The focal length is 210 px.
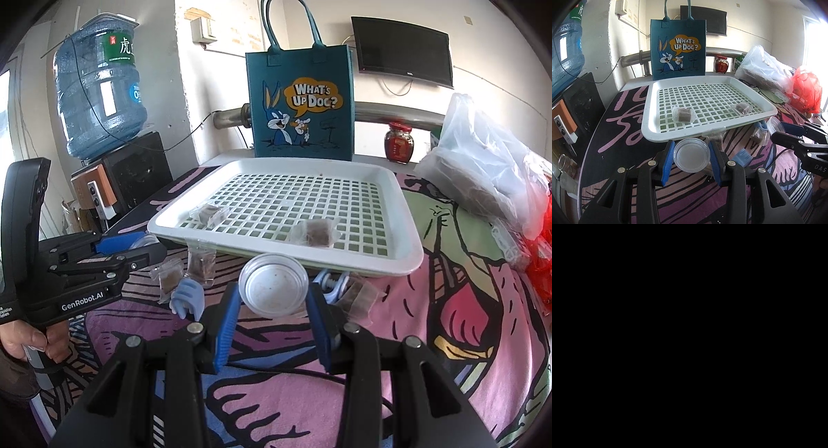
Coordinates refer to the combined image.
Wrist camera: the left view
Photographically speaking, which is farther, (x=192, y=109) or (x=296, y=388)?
(x=192, y=109)

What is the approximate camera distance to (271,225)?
0.254m

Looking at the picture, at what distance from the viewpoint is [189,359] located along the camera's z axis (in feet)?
0.195

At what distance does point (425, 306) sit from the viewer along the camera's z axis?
0.479 ft

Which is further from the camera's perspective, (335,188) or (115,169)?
(115,169)

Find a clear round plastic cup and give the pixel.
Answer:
(274, 290)

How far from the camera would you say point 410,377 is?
47 mm

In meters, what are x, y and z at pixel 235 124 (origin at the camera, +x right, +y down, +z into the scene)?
(-0.119, -0.339, 0.597)

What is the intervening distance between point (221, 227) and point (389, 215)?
216 millimetres

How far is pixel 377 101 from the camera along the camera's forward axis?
3.850ft

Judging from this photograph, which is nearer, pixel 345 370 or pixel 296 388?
pixel 345 370

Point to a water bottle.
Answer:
(100, 90)

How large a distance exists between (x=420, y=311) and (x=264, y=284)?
0.142 m

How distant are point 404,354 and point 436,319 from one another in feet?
0.397

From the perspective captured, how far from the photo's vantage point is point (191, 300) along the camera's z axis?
145mm

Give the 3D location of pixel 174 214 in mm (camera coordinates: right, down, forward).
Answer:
(-141, -26, 277)

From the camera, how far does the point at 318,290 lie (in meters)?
0.110

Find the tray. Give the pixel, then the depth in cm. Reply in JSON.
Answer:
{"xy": [410, 257], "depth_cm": 15.4}

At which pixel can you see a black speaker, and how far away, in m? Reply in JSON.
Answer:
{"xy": [134, 175], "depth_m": 0.442}

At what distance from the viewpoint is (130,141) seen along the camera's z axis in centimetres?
42.8

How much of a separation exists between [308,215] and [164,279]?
184 mm
